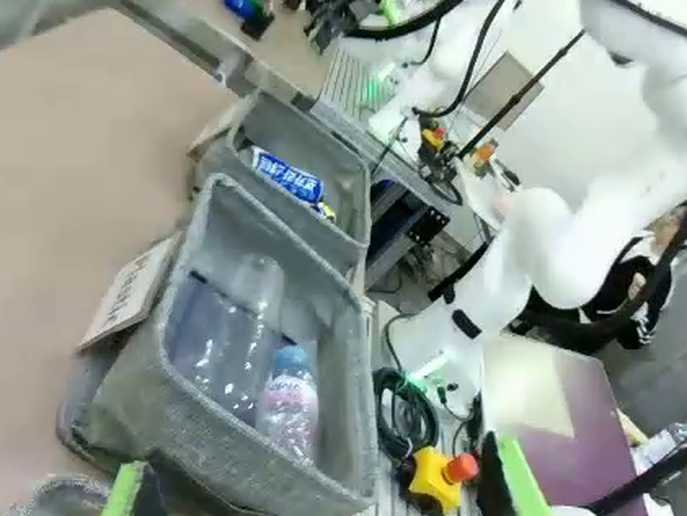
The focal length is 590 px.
1. How far is the spot at pixel <594, 84> beyond the spot at pixel <367, 440> as seen from the camera? Use mm.
The gap is 2811 mm.
2. How far is the spot at pixel <578, 139> from me, looking through this camera? Use mm.
3498 mm from the camera.
3. What depth would a depth sensor at the camera report for the spot at pixel <557, 217>? Use mm.
Somewhere near 881 mm.
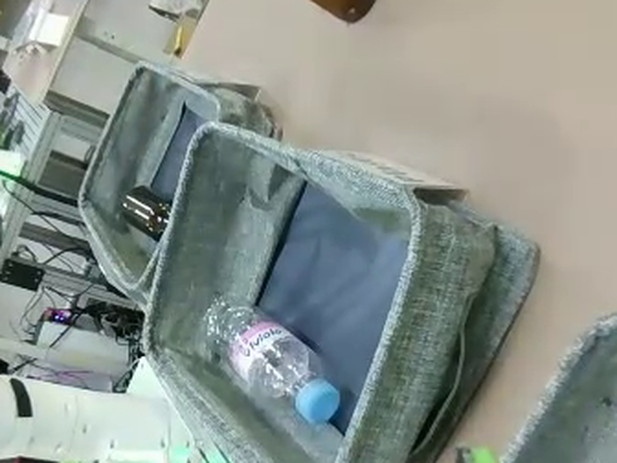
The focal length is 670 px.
4. How far is the spot at pixel <478, 17> beyond the spot at pixel <421, 285> as seen from the camera? Use mm.
The gap is 161 mm.
5. How far is the spot at pixel <15, 239> from me, looking through this camera? Use mm.
2122 mm from the camera.
6. What depth would a depth sensor at the camera report for the spot at pixel <63, 208>? Use mm.
Somewhere near 2175 mm.
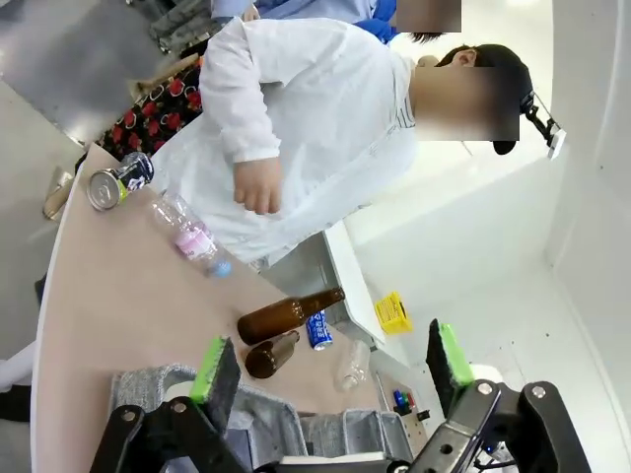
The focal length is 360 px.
7. How far is the spot at pixel <147, 62> beyond the spot at pixel <471, 421> as seen from the camera? Use mm.
The gap is 2301 mm.
8. How far is the spot at pixel <112, 151> from me, looking through this camera? Use mm.
1052 mm from the camera.
9. What depth would a depth sensor at the camera report for the spot at pixel <339, 406>? Use mm.
Somewhere near 839 mm.
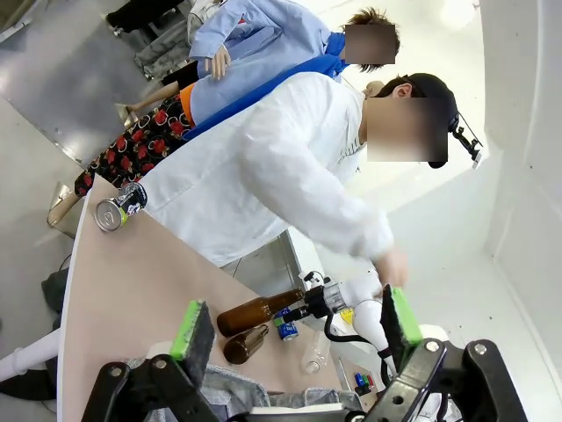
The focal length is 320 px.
10. How far is the spot at pixel <54, 29> from me, looking through this camera? Use mm.
1640 mm from the camera.
11. What depth would a depth sensor at the camera report for the spot at pixel <414, 25>? Use mm.
Somewhere near 3715 mm.
